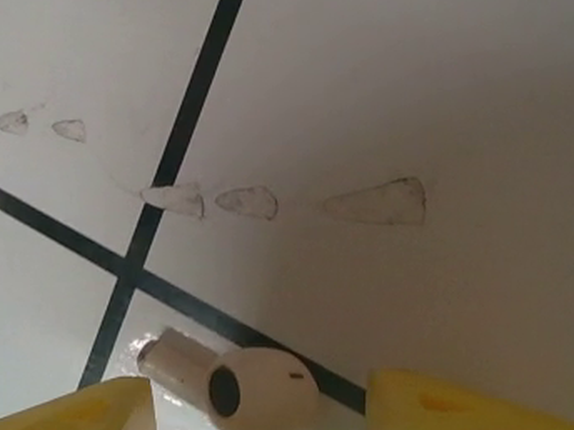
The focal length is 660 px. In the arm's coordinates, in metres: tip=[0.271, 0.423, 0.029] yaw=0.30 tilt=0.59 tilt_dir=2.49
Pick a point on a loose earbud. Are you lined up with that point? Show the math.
Loose earbud: pixel (261, 392)
Going straight down, the gripper lands at: (257, 408)
Error right in the picture ≈ 0.000 m
Error up in the picture ≈ 0.002 m
Picture right, in the arm's axes = (cos(yaw), sin(yaw)) = (cos(0.30), sin(0.30)) = (0.955, 0.296)
Picture up, in the arm's axes = (-sin(yaw), cos(yaw)) = (-0.296, 0.955)
Move = error right · picture right + error up · picture up = 0.000 · (0.955, 0.296) + 0.002 · (-0.296, 0.955) = (-0.001, 0.002) m
Target = tip + move = (0.271, 0.423) + (-0.001, 0.002) = (0.270, 0.425) m
Length of the move = √((-0.001)² + 0.002²) = 0.002 m
Lined up (within 0.02 m)? 0.002 < 0.02, so yes
